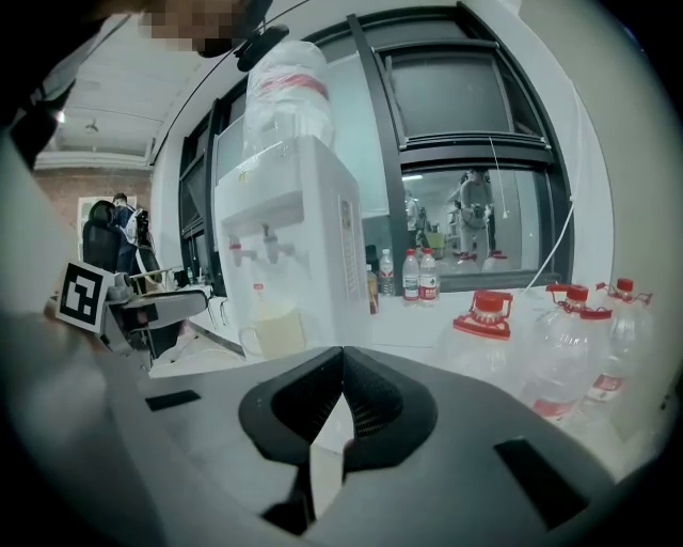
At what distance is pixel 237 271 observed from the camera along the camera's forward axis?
1.144 feet

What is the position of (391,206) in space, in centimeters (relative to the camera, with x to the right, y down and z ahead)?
(21.1, -27.2, 67.7)

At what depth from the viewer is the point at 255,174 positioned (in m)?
0.256

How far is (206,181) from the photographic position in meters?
1.194

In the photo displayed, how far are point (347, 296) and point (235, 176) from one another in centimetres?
35.4

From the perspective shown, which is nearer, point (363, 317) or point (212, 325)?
point (363, 317)

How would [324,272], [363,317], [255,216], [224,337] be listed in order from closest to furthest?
[324,272]
[255,216]
[363,317]
[224,337]

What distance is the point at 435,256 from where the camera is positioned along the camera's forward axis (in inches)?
31.95

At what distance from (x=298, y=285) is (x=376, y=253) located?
725 mm

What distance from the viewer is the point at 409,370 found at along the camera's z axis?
0.240 feet

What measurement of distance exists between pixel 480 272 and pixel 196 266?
2692 mm

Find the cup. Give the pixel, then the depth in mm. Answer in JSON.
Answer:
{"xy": [275, 328], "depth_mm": 252}

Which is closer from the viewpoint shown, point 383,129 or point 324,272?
point 324,272

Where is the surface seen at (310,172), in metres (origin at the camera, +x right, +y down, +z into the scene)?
(-0.053, -0.148, 0.227)

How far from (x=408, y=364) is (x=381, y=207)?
81.3cm

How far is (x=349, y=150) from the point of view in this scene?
0.777m

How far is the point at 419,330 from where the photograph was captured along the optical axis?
51.8cm

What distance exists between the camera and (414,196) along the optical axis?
789 mm
